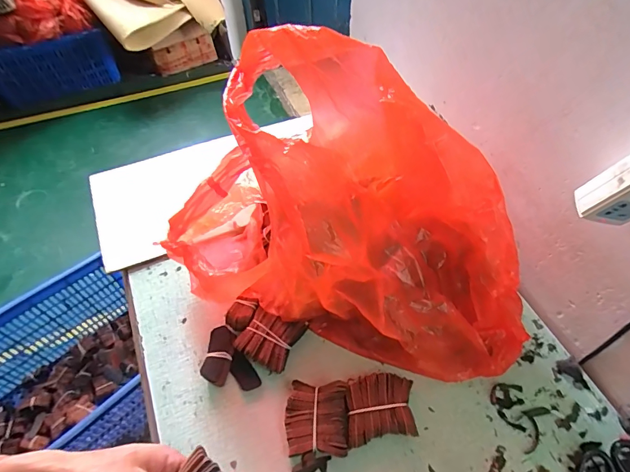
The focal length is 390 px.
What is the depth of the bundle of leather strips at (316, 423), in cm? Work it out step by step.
Edge pixels: (297, 380), (297, 456)
Physical size ≈ 9.3 cm
Size in pixels = 456 - 380 = 76 px
Distance = focal length × physical size / size in pixels = 390 × 9.3 / 76 = 47.7 cm
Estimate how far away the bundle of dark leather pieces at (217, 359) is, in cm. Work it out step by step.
Edge pixels: (227, 326), (210, 384)
Physical size ≈ 8.0 cm
Size in pixels = √((227 - 210)² + (384 - 326)²) = 60 px
Distance = focal length × physical size / size in pixels = 390 × 8.0 / 60 = 52.0 cm
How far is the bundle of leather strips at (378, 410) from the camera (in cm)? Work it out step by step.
Edge pixels: (367, 374), (367, 443)
Physical size ≈ 8.8 cm
Size in pixels = 443 - 374 = 69 px
Distance = focal length × physical size / size in pixels = 390 × 8.8 / 69 = 49.7 cm
